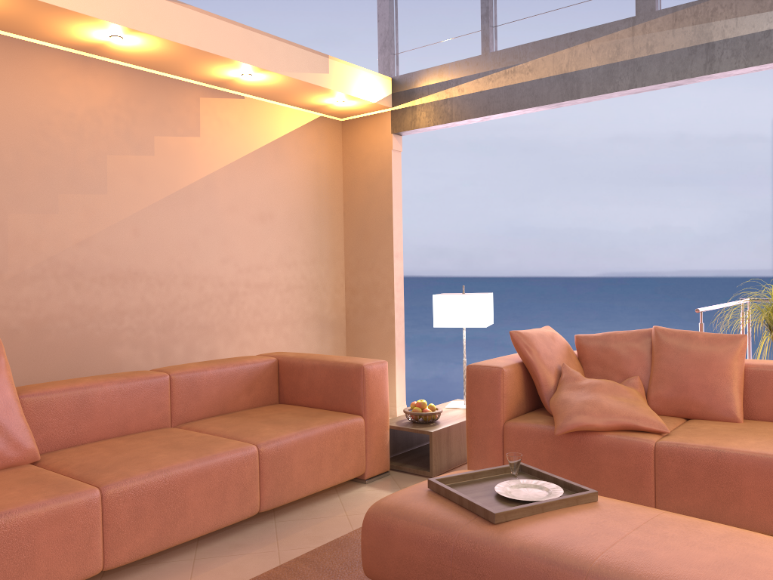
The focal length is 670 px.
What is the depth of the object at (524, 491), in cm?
237.7
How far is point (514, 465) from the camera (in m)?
2.539
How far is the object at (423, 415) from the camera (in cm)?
400.5
